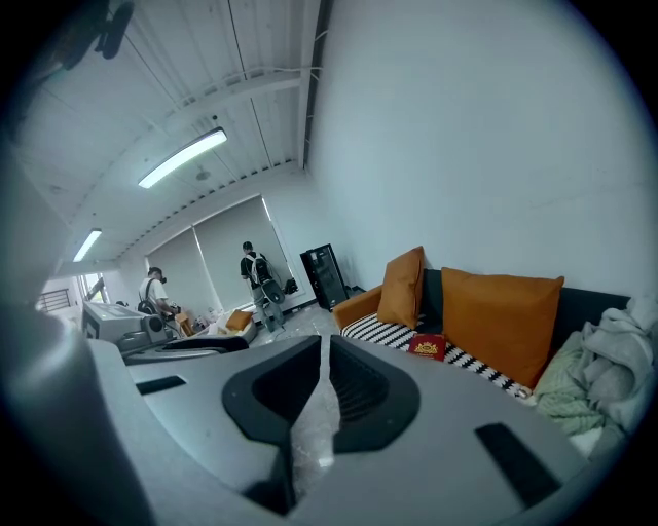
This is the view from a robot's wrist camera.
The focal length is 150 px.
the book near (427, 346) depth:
60.2 cm
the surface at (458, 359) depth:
50.4 cm
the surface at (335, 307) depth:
123.9 cm
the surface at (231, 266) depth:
272.6 cm
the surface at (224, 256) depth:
269.5 cm
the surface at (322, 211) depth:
279.5 cm
